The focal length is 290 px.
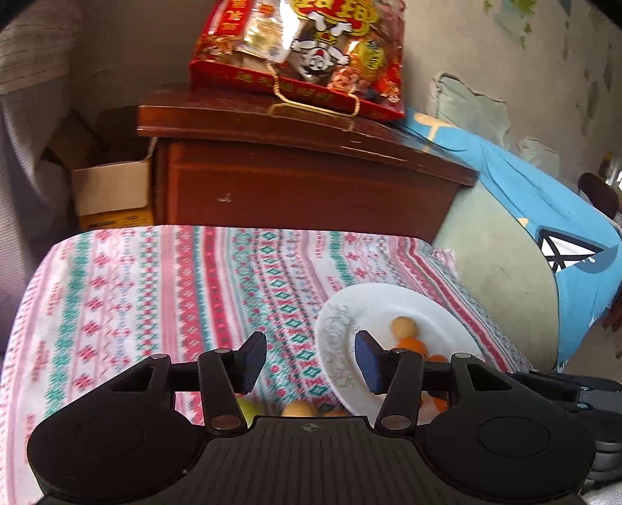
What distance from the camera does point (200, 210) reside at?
11.59 inches

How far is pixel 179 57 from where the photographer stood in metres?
0.455

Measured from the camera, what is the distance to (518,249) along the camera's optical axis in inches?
14.24

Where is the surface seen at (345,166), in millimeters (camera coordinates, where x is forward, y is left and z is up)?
(324, -40, 119)

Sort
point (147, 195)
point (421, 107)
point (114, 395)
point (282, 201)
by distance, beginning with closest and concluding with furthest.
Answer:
point (114, 395), point (282, 201), point (147, 195), point (421, 107)

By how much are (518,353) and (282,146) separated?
1.337 ft

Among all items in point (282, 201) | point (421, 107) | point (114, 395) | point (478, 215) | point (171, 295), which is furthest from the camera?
point (421, 107)

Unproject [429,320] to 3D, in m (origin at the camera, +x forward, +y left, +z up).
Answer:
(0.330, -0.144, -0.065)

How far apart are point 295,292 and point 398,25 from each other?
538 mm

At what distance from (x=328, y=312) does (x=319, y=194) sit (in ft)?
0.468

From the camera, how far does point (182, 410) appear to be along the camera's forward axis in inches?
7.10

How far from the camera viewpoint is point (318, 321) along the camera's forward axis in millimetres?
272

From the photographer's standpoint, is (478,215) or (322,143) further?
(478,215)

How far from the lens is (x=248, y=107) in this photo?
10.27 inches

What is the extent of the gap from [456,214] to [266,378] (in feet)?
1.402

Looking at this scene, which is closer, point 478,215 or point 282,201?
point 282,201

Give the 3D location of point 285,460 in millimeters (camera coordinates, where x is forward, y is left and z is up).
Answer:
(49, 5, -39)

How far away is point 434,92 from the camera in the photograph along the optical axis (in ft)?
1.818

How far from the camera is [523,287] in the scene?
0.355 m

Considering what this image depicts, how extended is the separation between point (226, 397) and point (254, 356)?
4.2 cm

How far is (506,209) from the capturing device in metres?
0.377

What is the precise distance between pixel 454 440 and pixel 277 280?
0.277m
